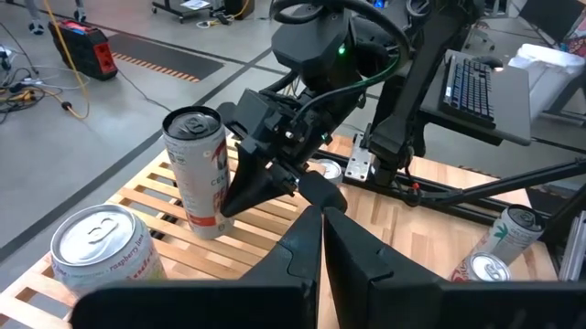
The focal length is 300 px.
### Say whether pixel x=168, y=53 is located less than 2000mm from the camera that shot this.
no

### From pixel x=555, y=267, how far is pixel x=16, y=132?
Around 2856mm.

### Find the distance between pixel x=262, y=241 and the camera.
Close to 367mm.

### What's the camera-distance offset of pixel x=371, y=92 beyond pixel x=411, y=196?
Approximately 2278mm.

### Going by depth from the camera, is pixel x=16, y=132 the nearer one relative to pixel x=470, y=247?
no

